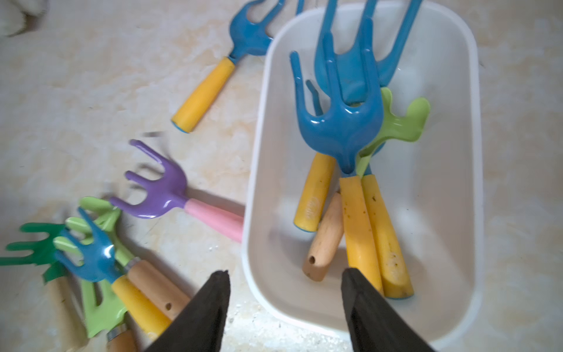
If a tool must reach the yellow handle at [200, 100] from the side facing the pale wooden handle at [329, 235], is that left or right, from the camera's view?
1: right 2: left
1
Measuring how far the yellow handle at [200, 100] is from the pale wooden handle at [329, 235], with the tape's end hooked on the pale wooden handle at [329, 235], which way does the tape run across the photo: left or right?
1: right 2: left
2
